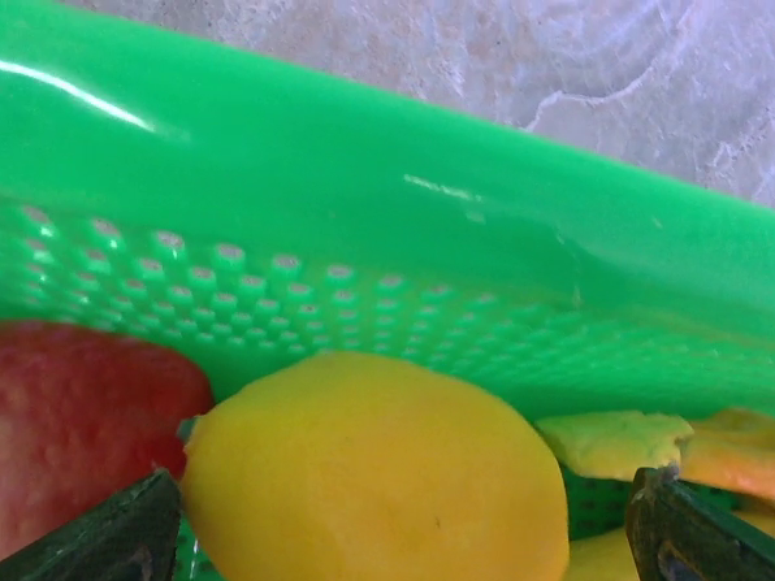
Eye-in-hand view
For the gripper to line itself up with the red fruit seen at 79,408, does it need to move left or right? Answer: left
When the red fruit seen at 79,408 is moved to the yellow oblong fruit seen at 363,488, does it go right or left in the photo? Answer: right
